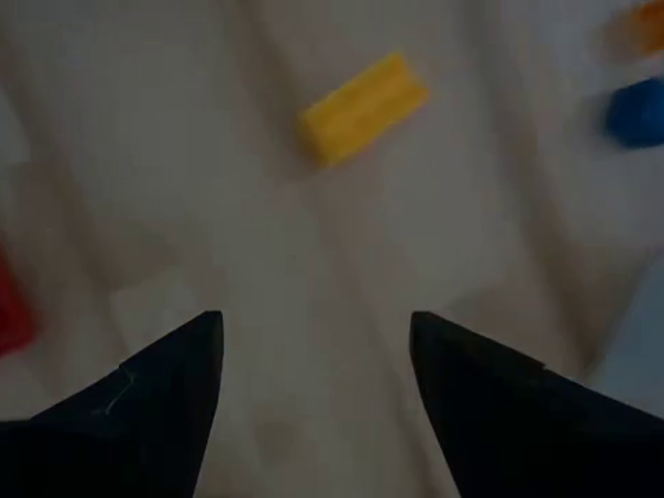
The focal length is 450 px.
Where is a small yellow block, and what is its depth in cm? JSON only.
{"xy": [379, 97], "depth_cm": 23.8}
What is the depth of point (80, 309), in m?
0.236
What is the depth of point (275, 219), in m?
0.252
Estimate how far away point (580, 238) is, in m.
0.292
